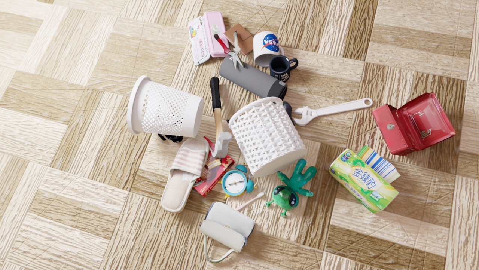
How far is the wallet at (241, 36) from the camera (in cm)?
129.0
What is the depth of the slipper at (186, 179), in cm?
110.7
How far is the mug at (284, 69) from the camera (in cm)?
121.0
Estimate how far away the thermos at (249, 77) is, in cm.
120.8
